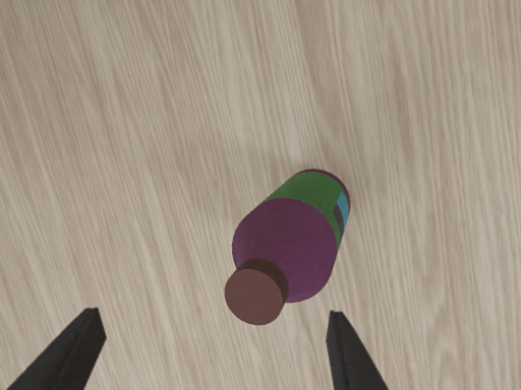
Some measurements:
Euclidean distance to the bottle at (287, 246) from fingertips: 0.094 m
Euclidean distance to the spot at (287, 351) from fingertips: 0.307 m
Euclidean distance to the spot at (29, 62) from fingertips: 0.412 m
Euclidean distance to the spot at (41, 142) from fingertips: 0.399 m
